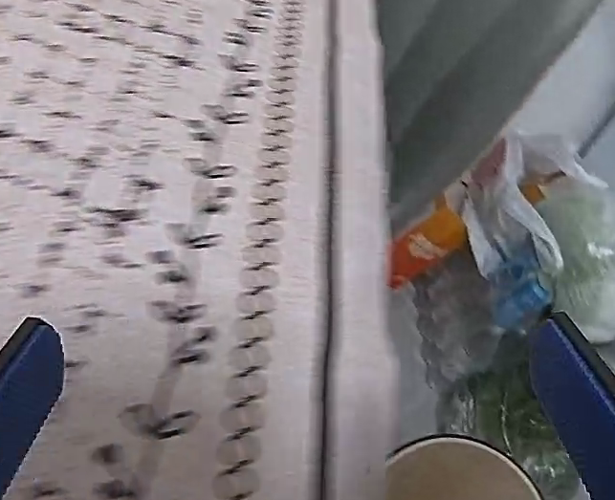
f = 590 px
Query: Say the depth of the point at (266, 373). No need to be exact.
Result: The point at (266, 373) sits about 204 mm away.
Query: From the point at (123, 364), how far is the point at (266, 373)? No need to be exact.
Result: Estimated: 49 mm.
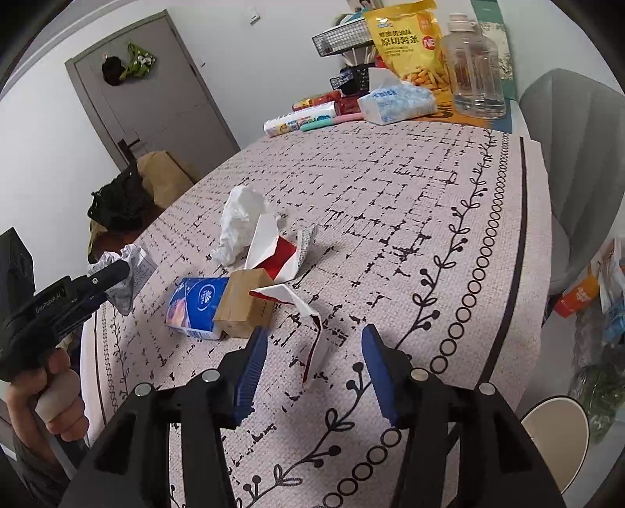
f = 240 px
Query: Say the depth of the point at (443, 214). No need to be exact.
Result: The point at (443, 214) sits about 184 mm away.
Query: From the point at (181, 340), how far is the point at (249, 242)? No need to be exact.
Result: Estimated: 114 mm.
